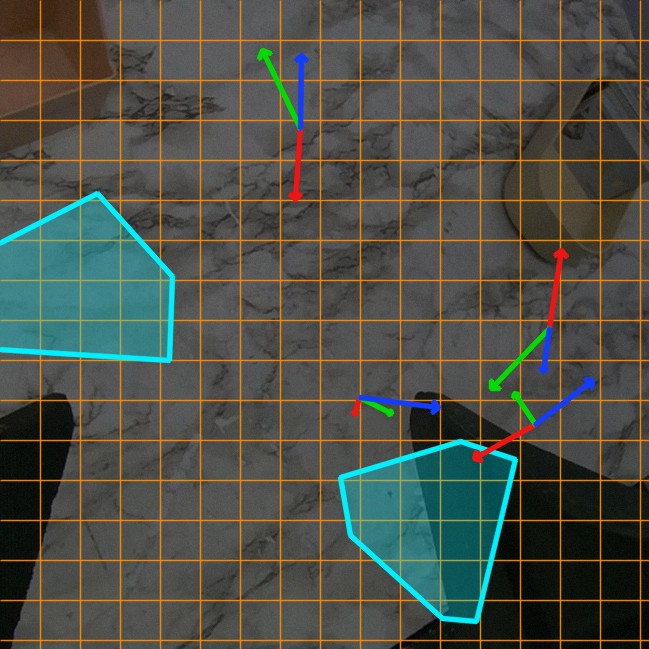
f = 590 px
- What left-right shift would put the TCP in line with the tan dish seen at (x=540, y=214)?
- About 231 mm to the right.
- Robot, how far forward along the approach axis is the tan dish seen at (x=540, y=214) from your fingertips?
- About 296 mm.
